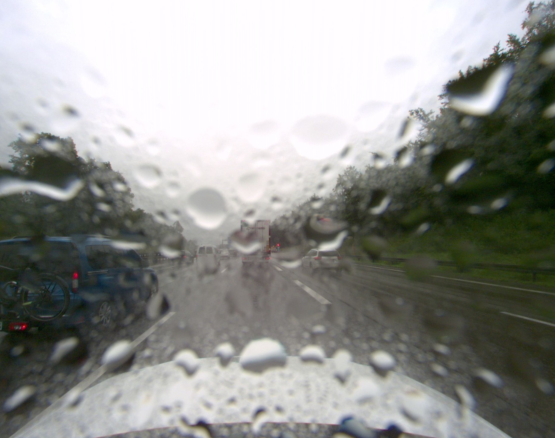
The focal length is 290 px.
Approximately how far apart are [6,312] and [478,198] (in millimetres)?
29361

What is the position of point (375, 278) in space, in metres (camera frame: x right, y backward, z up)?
(4.72, -14.54, -2.91)

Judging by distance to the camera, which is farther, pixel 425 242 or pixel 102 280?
pixel 425 242

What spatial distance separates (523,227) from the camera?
20.1m

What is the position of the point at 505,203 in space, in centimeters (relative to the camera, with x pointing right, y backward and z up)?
(2279, -3195, 144)

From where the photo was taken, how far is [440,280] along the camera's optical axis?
1339 cm

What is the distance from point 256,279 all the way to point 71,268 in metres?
21.1

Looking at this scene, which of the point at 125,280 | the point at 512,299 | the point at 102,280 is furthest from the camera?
the point at 512,299

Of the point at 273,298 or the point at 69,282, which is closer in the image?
the point at 69,282

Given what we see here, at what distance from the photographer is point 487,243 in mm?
19065

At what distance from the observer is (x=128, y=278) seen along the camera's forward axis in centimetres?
610

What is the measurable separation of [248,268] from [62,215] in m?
59.5

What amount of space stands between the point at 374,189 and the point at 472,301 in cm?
3635

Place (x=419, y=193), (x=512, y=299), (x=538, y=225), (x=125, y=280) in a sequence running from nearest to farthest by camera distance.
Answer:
(x=125, y=280)
(x=512, y=299)
(x=538, y=225)
(x=419, y=193)

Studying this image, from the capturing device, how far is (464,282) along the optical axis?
12.7 m

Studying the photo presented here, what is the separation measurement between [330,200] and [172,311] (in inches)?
1948

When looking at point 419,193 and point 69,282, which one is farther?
point 419,193

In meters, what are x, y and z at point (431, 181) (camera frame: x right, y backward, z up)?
(13.97, -28.69, 3.32)

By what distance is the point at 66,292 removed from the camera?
13.5ft

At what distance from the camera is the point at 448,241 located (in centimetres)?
2619

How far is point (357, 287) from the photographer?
1084 cm

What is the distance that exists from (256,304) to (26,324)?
21.5 metres

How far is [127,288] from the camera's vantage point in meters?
6.00
